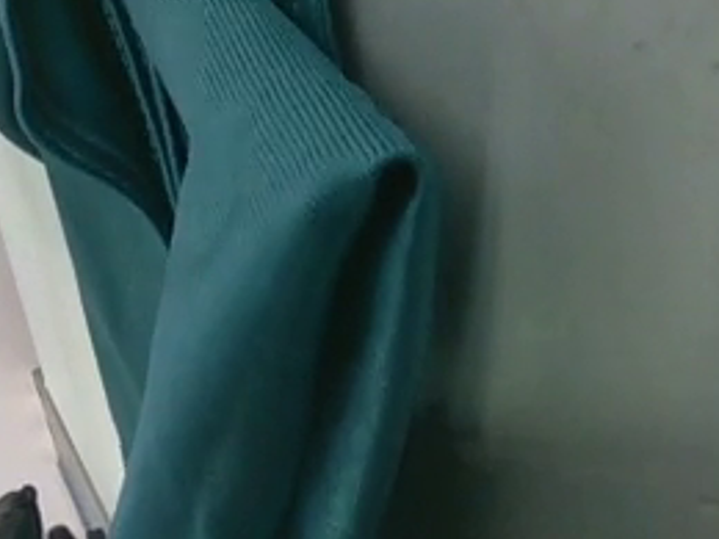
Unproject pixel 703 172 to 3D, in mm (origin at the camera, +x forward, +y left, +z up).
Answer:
(77, -21, 6)

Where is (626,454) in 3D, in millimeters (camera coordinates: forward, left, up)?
(95, -20, -15)

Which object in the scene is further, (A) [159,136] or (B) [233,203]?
(A) [159,136]

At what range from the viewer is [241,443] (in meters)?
0.115

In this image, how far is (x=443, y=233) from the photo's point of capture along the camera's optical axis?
0.372 feet

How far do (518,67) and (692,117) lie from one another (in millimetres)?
20

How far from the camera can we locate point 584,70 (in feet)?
0.281

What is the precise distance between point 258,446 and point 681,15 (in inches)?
2.33

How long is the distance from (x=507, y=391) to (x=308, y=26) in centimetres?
4.1

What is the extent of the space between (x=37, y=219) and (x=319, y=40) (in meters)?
0.386

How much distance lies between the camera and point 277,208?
10.8 cm

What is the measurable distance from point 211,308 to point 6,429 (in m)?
0.768

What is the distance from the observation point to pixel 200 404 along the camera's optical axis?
0.375ft

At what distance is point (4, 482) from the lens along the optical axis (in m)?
0.845

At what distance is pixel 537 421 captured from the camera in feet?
0.353

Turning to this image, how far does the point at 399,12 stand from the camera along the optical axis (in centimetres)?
10.9

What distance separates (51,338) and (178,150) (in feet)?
1.520

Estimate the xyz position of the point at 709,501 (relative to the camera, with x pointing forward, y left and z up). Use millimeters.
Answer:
(86, -24, -16)

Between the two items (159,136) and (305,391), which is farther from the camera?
(159,136)

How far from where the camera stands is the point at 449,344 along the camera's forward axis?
12.0 centimetres
